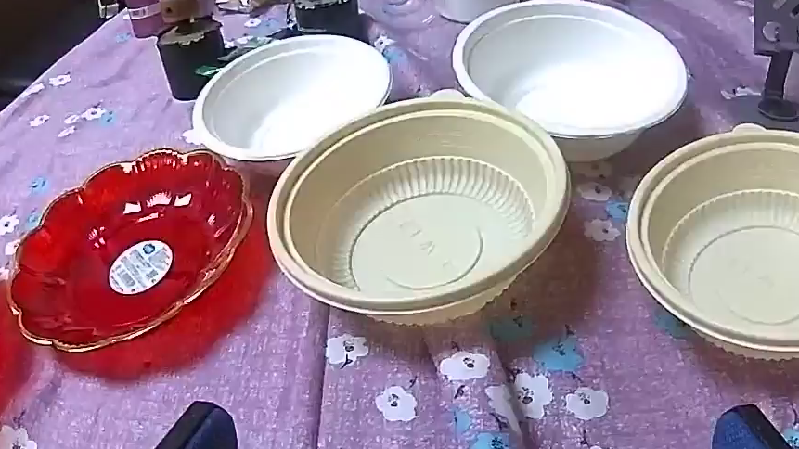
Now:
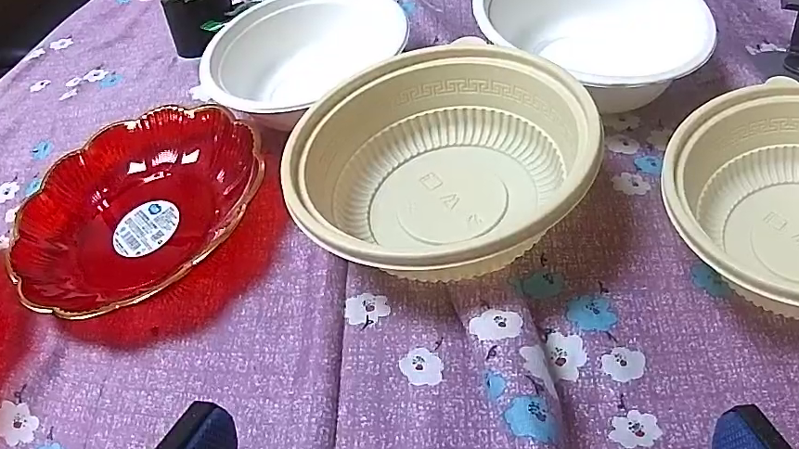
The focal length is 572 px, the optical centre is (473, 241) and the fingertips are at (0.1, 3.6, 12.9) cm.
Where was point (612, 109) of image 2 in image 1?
[585, 157]
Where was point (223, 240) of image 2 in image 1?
[212, 281]
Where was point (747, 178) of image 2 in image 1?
[713, 223]
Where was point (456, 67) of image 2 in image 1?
[434, 119]
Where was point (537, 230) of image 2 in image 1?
[508, 275]
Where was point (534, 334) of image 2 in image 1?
[501, 374]
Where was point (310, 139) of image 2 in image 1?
[295, 188]
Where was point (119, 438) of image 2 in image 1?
out of view
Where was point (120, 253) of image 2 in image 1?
[115, 290]
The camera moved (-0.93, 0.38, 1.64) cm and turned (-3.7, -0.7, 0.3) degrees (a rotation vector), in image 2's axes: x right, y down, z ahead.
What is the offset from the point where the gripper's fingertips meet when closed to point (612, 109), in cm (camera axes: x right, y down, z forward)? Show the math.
Same point in image 1: (585, 157)
Lens distortion: too large to triangulate
Estimated depth ≈ 32.7 cm
Right of the camera ≈ 8.3 cm
Down from the camera ≈ -7.9 cm
From the fingertips = (right, down, depth) - fingertips = (8.3, -7.9, 32.7) - (0.1, 3.6, 12.9) = (8.2, -11.5, 19.8) cm
Between the fingers? no
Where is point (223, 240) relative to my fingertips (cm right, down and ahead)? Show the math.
Same point in image 1: (212, 281)
Lens distortion: too large to triangulate
Estimated depth ≈ 24.7 cm
Right of the camera ≈ -11.6 cm
Down from the camera ≈ 0.0 cm
From the fingertips = (right, down, depth) - fingertips = (-11.6, 0.0, 24.7) - (0.1, 3.6, 12.9) = (-11.7, -3.6, 11.8) cm
Between the fingers? no
